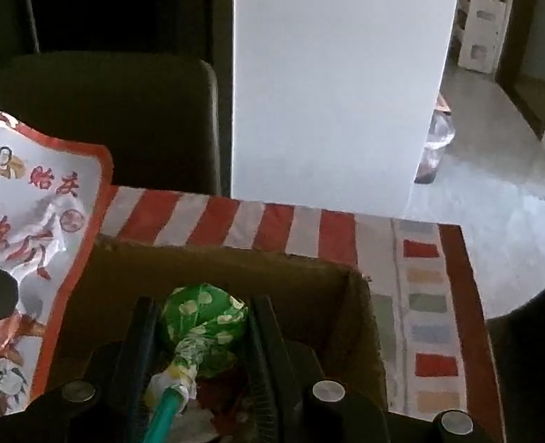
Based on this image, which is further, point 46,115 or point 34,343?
point 46,115

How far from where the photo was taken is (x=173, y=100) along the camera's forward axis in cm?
56.7

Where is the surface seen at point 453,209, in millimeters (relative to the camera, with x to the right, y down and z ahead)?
(770, -39, 1730)

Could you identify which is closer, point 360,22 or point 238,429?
point 238,429

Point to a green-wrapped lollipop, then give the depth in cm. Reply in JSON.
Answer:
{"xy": [204, 328], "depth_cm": 10.4}

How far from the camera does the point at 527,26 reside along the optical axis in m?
2.575

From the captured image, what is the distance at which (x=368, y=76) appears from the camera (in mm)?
1167

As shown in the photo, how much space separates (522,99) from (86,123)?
3.071m

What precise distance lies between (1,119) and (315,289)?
0.190 meters

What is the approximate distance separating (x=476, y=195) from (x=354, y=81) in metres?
0.989

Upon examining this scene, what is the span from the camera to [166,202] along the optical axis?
19.28 inches

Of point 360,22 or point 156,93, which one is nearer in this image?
point 156,93

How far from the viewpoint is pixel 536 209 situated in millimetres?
1786

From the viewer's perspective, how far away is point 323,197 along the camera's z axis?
4.796 ft

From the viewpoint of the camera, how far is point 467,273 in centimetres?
43.9

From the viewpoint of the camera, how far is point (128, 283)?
252 millimetres

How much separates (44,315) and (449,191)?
1.896m

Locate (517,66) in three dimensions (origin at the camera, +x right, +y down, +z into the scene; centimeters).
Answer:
(192.4, -111.6, 278.6)
